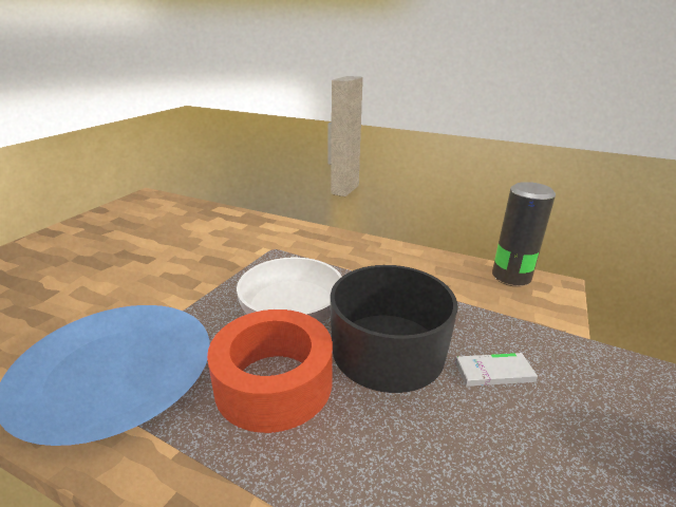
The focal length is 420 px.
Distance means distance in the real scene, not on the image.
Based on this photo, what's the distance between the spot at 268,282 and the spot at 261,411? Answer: 23.0 centimetres
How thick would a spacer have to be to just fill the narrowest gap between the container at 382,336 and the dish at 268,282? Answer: 1.0 centimetres
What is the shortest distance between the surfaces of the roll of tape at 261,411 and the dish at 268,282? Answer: 0.7 centimetres
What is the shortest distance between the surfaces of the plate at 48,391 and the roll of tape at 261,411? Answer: 1.1 centimetres
